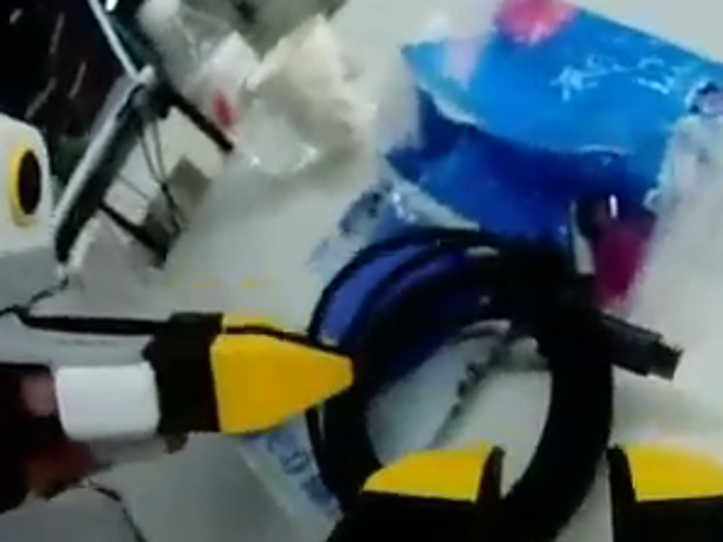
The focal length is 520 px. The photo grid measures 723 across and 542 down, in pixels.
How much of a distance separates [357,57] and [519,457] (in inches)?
17.09

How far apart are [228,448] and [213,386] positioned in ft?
0.398

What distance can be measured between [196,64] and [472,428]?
300mm

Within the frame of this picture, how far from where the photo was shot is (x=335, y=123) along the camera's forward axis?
12.46 inches

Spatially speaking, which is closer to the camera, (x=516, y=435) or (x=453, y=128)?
(x=516, y=435)

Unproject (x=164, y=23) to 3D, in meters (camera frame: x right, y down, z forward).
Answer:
(-0.155, -0.164, 0.325)

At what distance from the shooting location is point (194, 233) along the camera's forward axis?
538 millimetres

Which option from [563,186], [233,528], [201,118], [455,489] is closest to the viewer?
[455,489]

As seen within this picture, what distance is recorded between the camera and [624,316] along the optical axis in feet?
0.445

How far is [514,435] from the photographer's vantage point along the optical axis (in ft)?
0.469

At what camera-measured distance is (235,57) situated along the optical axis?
1.120 ft

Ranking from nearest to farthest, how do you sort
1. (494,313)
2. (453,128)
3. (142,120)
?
(494,313)
(453,128)
(142,120)

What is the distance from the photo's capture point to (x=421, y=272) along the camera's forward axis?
18.1cm

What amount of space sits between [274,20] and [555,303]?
4.346m

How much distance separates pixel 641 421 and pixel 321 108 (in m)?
0.255

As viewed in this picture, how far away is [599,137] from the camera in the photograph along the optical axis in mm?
128

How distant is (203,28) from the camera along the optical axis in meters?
0.335

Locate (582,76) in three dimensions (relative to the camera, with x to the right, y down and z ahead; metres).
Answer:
(0.075, -0.068, 0.159)

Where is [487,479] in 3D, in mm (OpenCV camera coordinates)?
(21, 40, 90)

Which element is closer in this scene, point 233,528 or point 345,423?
point 345,423

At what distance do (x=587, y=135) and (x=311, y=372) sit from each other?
0.114 m

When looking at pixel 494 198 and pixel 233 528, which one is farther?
pixel 233 528

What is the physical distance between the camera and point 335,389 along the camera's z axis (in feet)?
0.557
